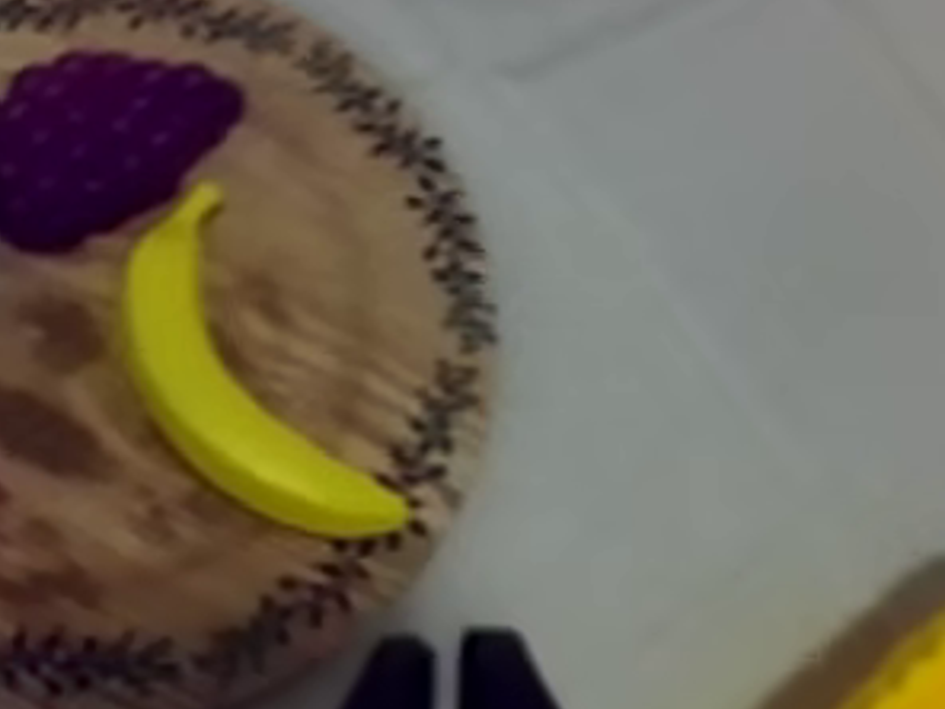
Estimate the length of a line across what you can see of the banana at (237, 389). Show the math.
Real size ~ 12.4 cm
Opposite edges: (144, 234), (325, 536)
Size in pixels = sqrt((325 - 144)**2 + (536 - 234)**2) = 352 px
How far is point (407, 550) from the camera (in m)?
0.432
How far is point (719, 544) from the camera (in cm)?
47.9
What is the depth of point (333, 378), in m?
0.450
